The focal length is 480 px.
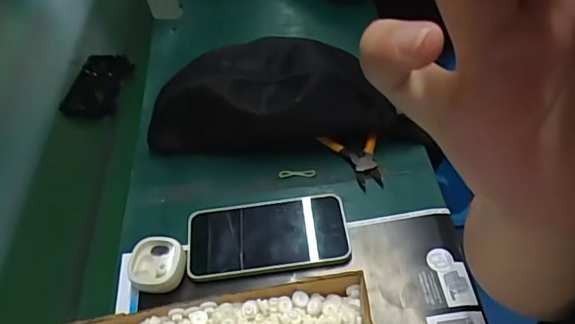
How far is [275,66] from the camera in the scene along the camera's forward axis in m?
0.51

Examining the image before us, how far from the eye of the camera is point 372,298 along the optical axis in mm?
440

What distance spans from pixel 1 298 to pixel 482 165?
0.67m

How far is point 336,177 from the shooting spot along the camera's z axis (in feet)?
1.71

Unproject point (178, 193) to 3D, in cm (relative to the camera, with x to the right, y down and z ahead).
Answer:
(-11.8, 3.5, 51.5)

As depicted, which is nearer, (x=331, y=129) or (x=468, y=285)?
(x=468, y=285)

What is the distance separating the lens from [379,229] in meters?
0.48

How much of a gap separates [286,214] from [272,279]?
0.07 metres

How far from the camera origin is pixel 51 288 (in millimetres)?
636

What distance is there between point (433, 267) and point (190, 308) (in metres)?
0.22

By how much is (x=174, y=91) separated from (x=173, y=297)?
0.21 m

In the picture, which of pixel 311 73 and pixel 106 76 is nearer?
pixel 311 73

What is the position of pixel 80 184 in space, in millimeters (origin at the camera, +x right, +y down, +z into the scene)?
(-260, 28, 598)

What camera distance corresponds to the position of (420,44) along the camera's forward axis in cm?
10.9

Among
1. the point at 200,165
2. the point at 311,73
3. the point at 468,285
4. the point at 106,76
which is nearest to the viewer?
the point at 468,285

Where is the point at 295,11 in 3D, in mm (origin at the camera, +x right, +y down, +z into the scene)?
(12, -225, 710)

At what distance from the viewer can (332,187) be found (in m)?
0.51

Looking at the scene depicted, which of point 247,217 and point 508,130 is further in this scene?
point 247,217

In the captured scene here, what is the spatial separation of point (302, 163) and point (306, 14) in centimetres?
27.7

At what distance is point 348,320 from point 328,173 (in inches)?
7.15

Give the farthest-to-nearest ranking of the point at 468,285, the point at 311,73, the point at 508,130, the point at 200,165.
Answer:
1. the point at 200,165
2. the point at 311,73
3. the point at 468,285
4. the point at 508,130

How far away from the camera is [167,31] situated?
0.69 metres

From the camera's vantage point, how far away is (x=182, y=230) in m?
0.49
